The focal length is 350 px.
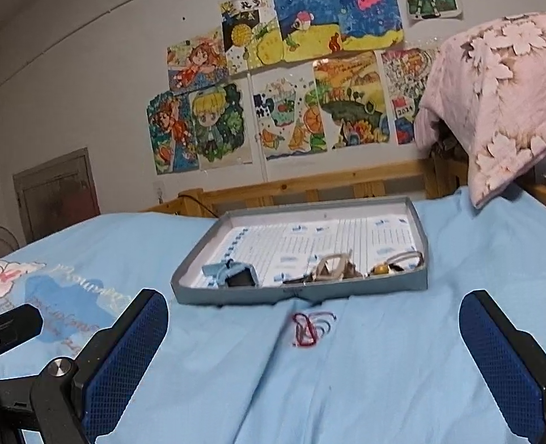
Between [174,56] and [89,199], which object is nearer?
[174,56]

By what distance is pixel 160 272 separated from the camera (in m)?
0.559

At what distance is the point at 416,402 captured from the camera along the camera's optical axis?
0.197 m

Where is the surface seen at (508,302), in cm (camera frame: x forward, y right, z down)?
(23.6, 19.2, 7.2)

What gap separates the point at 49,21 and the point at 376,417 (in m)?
2.497

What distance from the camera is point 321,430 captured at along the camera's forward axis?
20.3 centimetres

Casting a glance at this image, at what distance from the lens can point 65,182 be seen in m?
1.829

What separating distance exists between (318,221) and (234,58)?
3.381 ft

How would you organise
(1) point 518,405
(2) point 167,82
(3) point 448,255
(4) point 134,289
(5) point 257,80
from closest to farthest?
(1) point 518,405 < (3) point 448,255 < (4) point 134,289 < (5) point 257,80 < (2) point 167,82

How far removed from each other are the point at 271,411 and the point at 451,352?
0.143m

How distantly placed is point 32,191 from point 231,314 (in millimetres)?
2242

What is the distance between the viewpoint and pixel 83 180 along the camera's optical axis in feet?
5.824

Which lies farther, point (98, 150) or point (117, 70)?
point (98, 150)

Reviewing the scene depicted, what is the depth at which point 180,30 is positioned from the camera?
1398 millimetres

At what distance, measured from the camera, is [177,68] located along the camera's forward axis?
1446mm

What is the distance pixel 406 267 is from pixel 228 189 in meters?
1.130

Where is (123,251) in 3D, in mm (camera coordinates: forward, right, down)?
(601, -275, 57)

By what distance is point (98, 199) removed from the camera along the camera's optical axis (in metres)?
1.769

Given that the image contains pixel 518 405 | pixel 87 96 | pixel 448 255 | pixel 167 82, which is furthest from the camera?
pixel 87 96

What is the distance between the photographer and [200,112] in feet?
4.800

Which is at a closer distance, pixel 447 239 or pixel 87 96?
pixel 447 239

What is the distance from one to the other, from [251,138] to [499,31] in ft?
3.488

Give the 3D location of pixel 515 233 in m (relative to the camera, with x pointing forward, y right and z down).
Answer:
(0.347, 0.288, 0.019)
